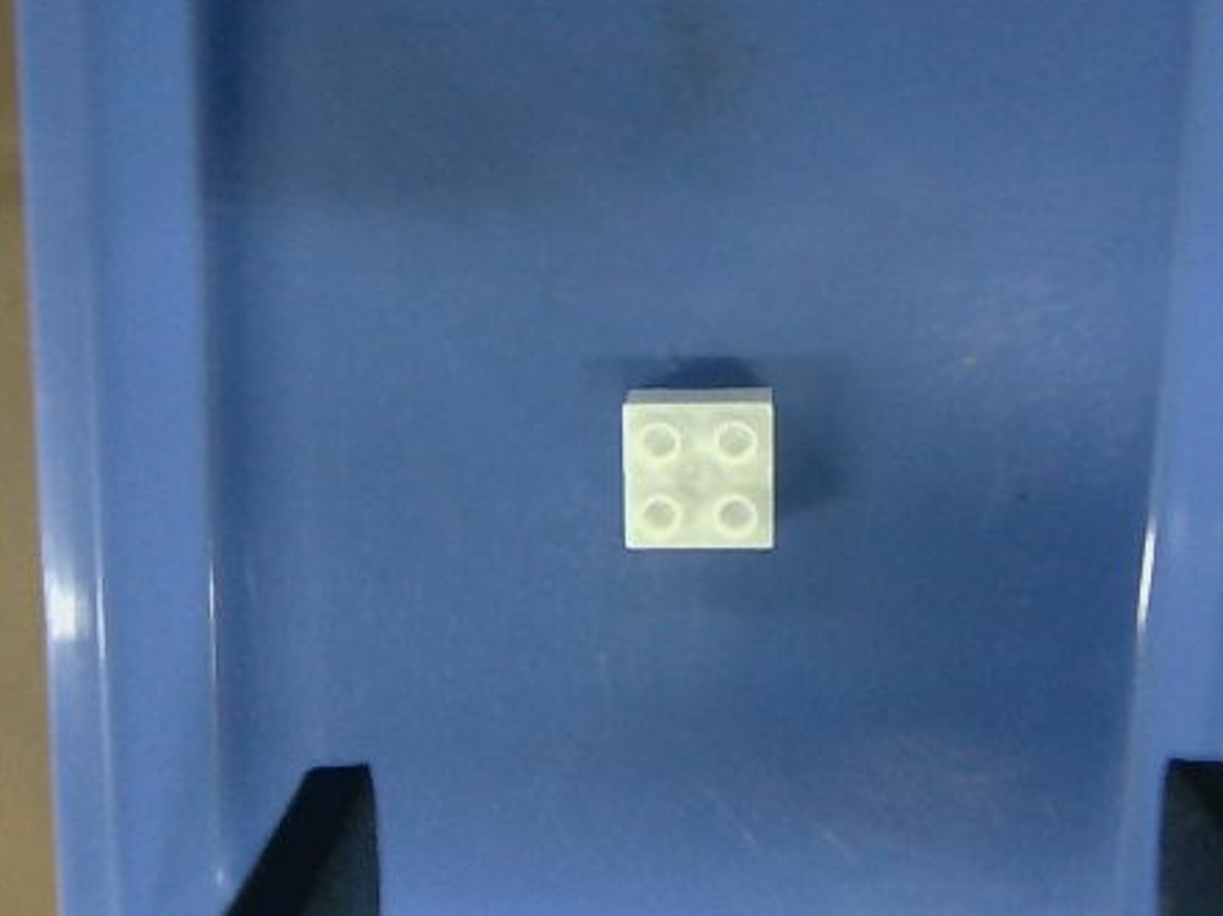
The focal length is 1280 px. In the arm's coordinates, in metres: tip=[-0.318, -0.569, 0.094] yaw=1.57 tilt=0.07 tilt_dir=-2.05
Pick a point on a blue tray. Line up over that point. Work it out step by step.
Blue tray: at (535, 34)
Going straight down, the gripper lands at: (768, 550)
Gap right in the image ≈ -0.048 m
Gap up in the image ≈ 0.110 m
Image right, in the arm's axes = (cos(yaw), sin(yaw)) = (cos(1.57), sin(1.57)) = (0.001, 1.000)
Image up, in the arm's axes = (-sin(yaw), cos(yaw)) = (-1.000, 0.001)
Move = gap right × image right + gap up × image up = -0.048 × (0.001, 1.000) + 0.110 × (-1.000, 0.001) = (-0.110, -0.048) m
Goal = tip + move = (-0.318, -0.569) + (-0.110, -0.048) = (-0.428, -0.617) m
Length of the move = √((-0.110)² + (-0.048)²) = 0.120 m
Lined up before the move (within 0.02 m)? 0.120 ≥ 0.02, so no
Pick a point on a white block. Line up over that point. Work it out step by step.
White block: at (695, 444)
Going straight down, the gripper lands at: (768, 550)
Gap right in the image ≈ -0.015 m
Gap up in the image ≈ 0.023 m
Image right, in the arm's axes = (cos(yaw), sin(yaw)) = (cos(1.57), sin(1.57)) = (0.001, 1.000)
Image up, in the arm's axes = (-sin(yaw), cos(yaw)) = (-1.000, 0.001)
Move = gap right × image right + gap up × image up = -0.015 × (0.001, 1.000) + 0.023 × (-1.000, 0.001) = (-0.023, -0.015) m
Goal = tip + move = (-0.318, -0.569) + (-0.023, -0.015) = (-0.341, -0.584) m
Length of the move = √((-0.023)² + (-0.015)²) = 0.027 m
Lined up before the move (within 0.02 m)? 0.027 ≥ 0.02, so no
